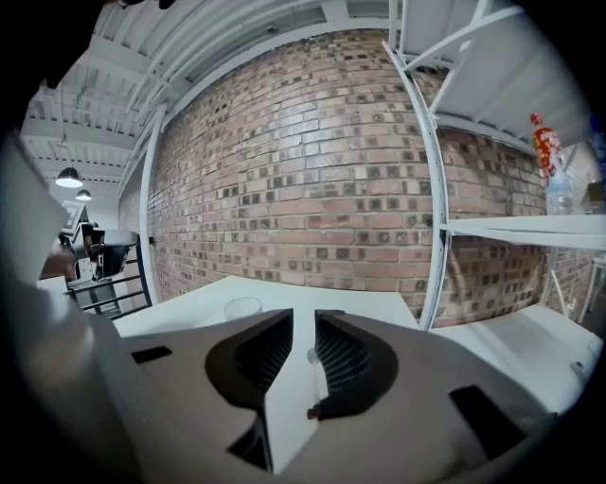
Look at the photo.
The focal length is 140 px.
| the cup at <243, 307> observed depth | 0.301 m. |
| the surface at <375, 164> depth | 0.468 m. |
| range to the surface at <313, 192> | 0.558 m. |
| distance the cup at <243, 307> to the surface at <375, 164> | 0.632 m. |
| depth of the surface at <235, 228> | 0.712 m. |
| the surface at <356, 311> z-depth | 0.379 m. |
